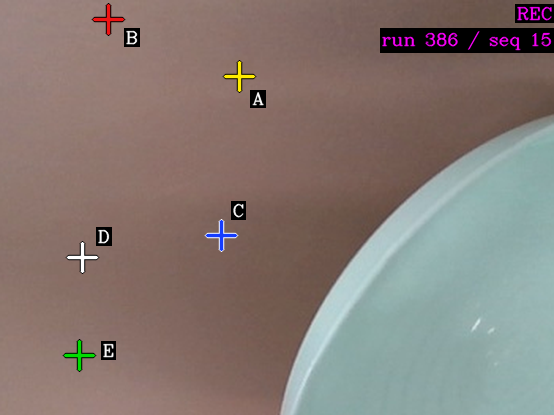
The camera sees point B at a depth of 12.3 in.
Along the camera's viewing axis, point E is 16.5 in out.
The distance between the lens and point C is 13.4 in.
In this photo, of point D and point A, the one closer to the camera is point A.
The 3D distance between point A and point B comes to 2.8 in.
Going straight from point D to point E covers 3.2 in.
